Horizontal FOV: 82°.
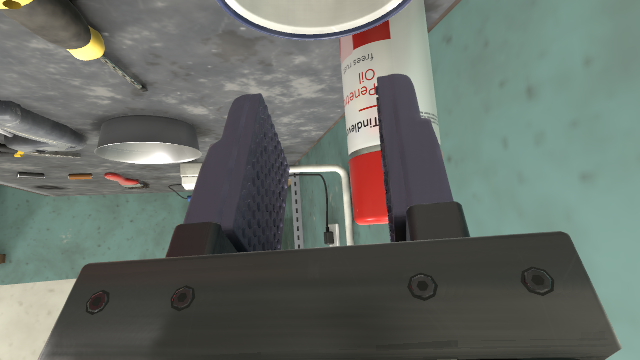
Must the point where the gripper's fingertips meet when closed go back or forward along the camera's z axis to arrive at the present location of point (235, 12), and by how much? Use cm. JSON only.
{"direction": "forward", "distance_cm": 3.4}

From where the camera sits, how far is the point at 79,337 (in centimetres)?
6.7

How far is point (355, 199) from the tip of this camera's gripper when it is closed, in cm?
12.4

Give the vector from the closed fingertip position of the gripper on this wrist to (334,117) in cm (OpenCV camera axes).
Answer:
(2.1, -8.2, 45.6)

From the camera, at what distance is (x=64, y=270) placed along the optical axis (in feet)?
6.946

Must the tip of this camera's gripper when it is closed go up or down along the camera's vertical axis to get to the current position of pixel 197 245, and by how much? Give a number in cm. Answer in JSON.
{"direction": "down", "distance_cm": 3.3}

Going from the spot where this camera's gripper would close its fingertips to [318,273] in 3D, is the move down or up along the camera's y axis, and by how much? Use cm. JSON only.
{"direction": "down", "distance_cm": 3.5}

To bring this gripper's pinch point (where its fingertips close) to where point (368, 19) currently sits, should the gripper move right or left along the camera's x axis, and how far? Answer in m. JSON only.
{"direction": "right", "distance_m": 0.021}

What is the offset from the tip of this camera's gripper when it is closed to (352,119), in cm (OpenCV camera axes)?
(1.9, -2.3, 12.0)

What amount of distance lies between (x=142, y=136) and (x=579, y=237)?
529 mm

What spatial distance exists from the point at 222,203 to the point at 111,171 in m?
0.931

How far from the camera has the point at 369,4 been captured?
0.586ft

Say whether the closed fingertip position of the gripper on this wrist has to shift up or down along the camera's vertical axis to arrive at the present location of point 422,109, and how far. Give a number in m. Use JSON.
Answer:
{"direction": "up", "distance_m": 0.027}

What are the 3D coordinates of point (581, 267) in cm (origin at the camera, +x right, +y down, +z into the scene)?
(4.2, 1.4, 5.8)

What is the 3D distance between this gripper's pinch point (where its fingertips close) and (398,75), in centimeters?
3.2

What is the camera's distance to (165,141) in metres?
0.513

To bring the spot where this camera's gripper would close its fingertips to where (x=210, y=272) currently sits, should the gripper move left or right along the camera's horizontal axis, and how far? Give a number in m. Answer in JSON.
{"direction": "left", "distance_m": 0.024}

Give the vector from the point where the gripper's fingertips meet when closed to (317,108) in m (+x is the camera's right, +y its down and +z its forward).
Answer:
(-0.006, -0.086, 0.408)

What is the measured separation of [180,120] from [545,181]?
481 mm

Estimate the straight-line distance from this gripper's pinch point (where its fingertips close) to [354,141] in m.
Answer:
0.120
